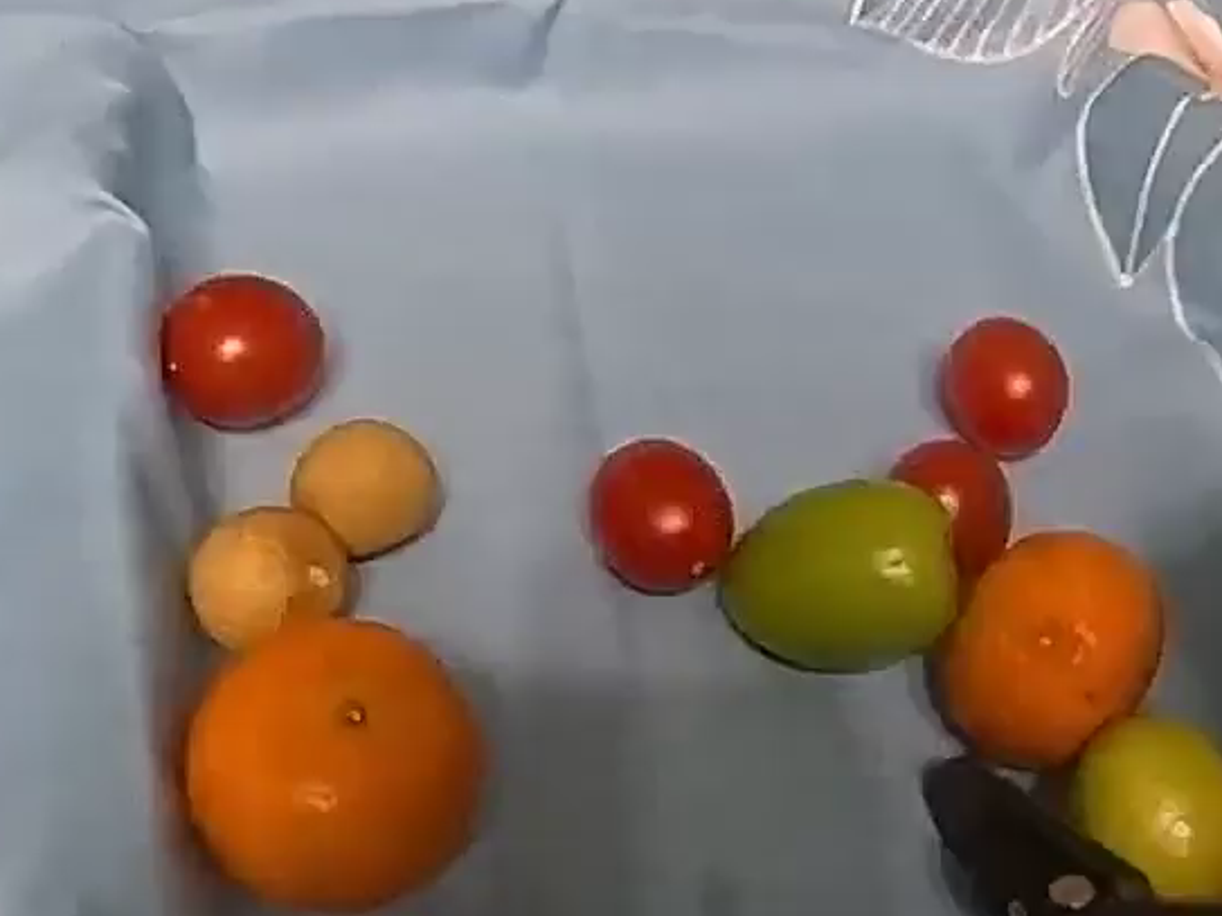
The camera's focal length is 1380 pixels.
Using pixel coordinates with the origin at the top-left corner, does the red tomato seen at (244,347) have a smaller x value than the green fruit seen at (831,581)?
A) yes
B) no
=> A
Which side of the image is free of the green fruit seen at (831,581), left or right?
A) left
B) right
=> A
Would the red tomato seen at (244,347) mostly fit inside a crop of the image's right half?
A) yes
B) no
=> B
